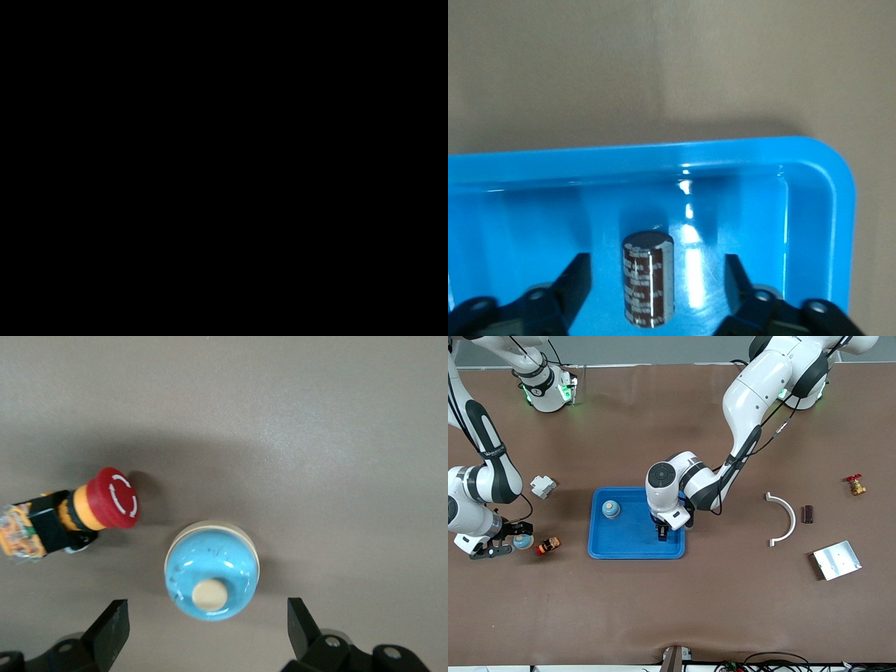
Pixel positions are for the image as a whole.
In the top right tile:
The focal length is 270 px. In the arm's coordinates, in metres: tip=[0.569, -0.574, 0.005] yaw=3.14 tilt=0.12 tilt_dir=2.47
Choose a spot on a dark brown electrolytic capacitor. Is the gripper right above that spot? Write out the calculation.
Dark brown electrolytic capacitor: at (647, 278)
Where the gripper would land: (657, 273)
Error right in the picture ~ -0.005 m
Error up in the picture ~ 0.010 m
Picture right, in the arm's axes = (cos(yaw), sin(yaw)) = (cos(3.14), sin(3.14)) = (-1.000, 0.002)
Picture up, in the arm's axes = (-sin(yaw), cos(yaw)) = (-0.002, -1.000)
Move = error right * picture right + error up * picture up = -0.005 * (-1.000, 0.002) + 0.010 * (-0.002, -1.000) = (0.005, -0.010) m
New position = tip + move = (0.569, -0.574) + (0.005, -0.010) = (0.574, -0.584) m
Distance to move = sqrt(0.005**2 + (-0.010)**2) = 0.011 m
Lined up (within 0.02 m)? 0.011 < 0.02, so yes
